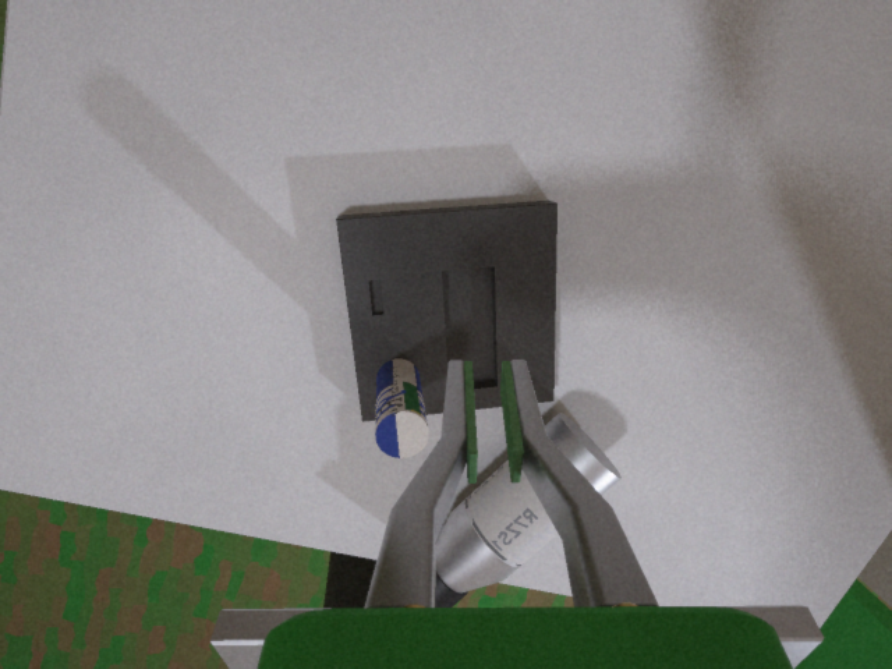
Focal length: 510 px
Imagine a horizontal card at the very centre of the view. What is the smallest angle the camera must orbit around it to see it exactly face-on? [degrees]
21
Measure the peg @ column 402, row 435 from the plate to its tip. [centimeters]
5
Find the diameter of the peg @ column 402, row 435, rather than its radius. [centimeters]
2
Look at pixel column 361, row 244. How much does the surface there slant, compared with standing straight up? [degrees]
90
